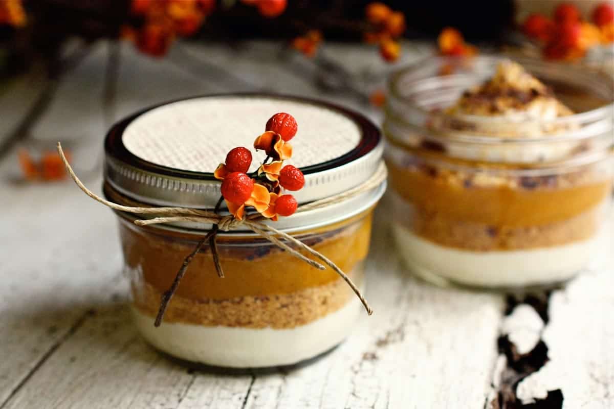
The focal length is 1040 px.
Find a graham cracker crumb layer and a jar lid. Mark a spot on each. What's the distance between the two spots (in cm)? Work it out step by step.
Graham cracker crumb layer: pixel (251, 305), depth ≈ 32.8 cm
Jar lid: pixel (229, 123), depth ≈ 35.9 cm
Difference across the image ≈ 6.1 cm
Depth difference = 35.9 − 32.8 = 3.1 cm
Straight-line distance = √(difference across the image² + depth difference²) = √(6.1² + 3.1²) = 6.8 cm
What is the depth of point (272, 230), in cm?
31.0
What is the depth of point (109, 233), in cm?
44.5
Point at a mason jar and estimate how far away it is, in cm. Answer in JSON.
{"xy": [251, 266], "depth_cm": 32.3}
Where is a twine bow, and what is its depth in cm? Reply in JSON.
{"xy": [232, 225], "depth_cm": 30.9}
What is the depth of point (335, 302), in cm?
34.3
